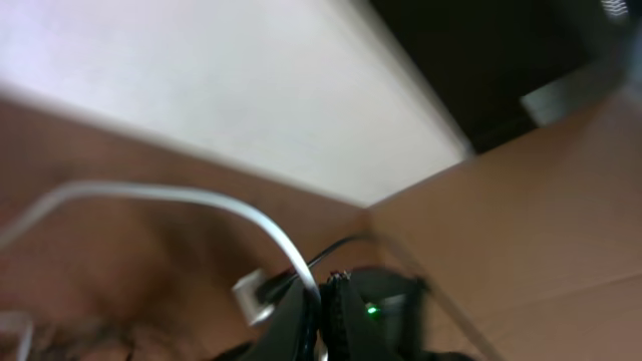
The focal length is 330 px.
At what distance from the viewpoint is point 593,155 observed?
78.7 centimetres

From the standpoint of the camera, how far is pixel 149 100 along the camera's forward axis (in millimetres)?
468

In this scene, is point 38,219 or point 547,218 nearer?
point 38,219

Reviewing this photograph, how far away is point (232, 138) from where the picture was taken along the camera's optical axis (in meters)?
0.599

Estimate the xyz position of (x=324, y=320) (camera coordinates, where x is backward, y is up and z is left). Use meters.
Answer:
(-0.081, -0.035, 0.000)

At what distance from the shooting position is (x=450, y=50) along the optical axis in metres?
0.634

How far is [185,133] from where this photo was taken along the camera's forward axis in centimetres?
55.3

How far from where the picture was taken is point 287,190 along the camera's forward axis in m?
0.816

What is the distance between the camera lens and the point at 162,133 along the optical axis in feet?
1.766

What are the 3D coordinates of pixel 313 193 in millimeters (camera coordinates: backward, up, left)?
(-912, -34, 28)

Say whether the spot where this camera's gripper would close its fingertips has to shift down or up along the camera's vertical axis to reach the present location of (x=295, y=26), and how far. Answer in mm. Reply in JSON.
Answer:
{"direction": "up", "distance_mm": 234}

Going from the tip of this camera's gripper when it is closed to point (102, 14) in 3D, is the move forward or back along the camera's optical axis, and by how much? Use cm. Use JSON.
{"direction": "forward", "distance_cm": 25.0}

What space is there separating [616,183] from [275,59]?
827mm

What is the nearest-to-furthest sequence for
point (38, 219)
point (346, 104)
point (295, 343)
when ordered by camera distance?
point (295, 343) → point (38, 219) → point (346, 104)

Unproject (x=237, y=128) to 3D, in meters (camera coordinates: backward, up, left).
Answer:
(-0.579, 0.092, 0.153)

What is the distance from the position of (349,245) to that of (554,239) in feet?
1.705

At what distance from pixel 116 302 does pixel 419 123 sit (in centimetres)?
64.1

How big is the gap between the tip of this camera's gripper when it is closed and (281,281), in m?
0.214

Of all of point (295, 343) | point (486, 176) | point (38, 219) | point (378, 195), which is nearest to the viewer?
point (295, 343)

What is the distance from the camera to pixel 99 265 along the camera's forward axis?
0.402m

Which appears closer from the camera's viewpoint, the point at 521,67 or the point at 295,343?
the point at 295,343

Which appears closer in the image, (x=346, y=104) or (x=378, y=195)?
(x=346, y=104)

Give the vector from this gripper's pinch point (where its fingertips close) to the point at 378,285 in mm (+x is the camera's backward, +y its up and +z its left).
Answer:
(-176, -54, -47)

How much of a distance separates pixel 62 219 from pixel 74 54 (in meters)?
0.196

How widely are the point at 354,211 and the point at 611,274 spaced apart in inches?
25.88

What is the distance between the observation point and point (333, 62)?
0.497 metres

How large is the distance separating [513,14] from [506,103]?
1.036ft
